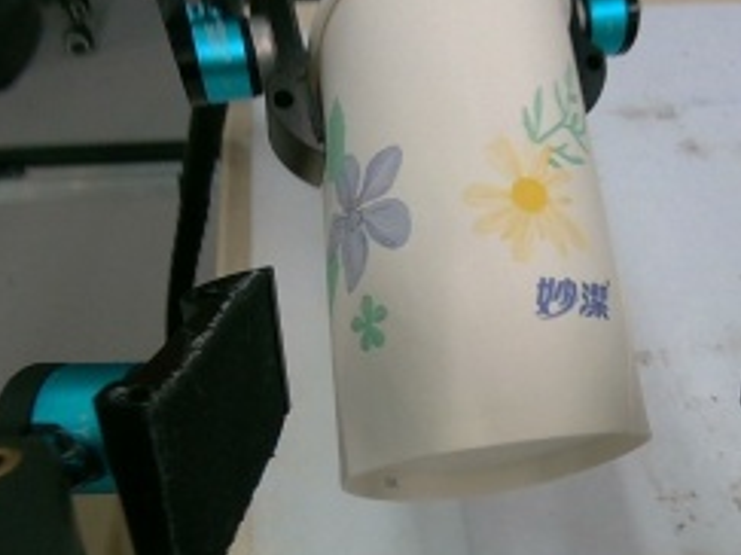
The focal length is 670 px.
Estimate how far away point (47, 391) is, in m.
0.080
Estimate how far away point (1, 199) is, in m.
1.317
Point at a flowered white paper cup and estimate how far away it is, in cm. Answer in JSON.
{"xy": [483, 352], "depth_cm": 9.4}
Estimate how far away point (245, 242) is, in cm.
31.3
